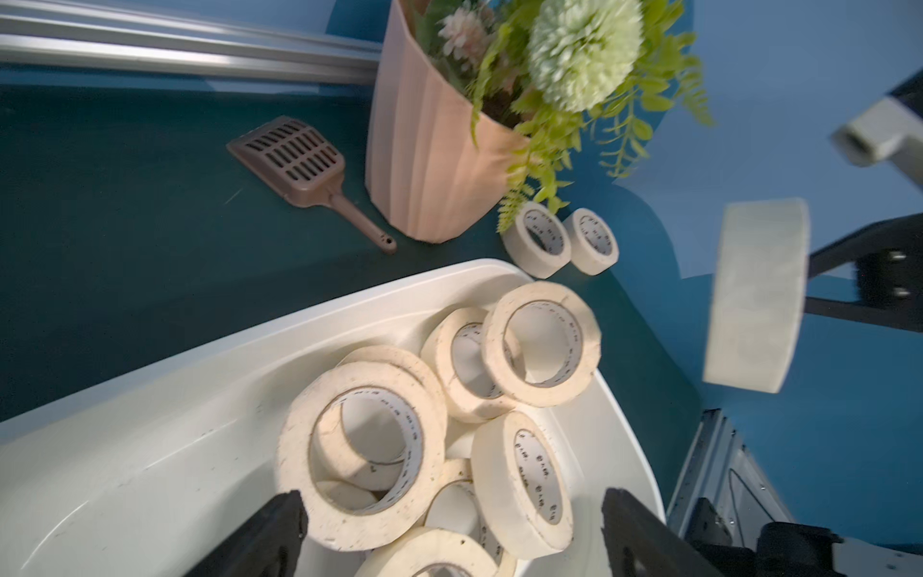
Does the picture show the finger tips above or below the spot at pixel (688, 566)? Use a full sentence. The finger tips appear above the spot at pixel (688, 566) in the picture.
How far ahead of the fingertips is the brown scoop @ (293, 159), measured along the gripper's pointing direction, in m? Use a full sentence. The approach-axis offset between the TCP and the brown scoop @ (293, 159) is 0.296 m.
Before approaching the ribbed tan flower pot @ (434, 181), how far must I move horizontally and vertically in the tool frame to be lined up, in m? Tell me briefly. The gripper should go 0.023 m left and 0.042 m up.
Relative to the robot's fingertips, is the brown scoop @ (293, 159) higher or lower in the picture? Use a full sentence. The brown scoop @ (293, 159) is higher in the picture.
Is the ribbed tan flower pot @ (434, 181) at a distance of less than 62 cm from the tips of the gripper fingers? Yes.
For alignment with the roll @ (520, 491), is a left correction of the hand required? No.
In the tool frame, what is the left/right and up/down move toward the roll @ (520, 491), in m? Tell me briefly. Move 0.050 m right and 0.154 m down.
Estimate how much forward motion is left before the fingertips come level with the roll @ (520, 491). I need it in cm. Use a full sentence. Along the gripper's pointing direction, the roll @ (520, 491) lies ahead of the fingertips by 10.3 cm.
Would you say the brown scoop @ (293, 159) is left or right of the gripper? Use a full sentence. Relative to the gripper, the brown scoop @ (293, 159) is on the left.
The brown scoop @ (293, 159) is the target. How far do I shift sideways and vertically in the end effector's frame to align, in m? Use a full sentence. It's 0.169 m left and 0.060 m up in the gripper's frame.
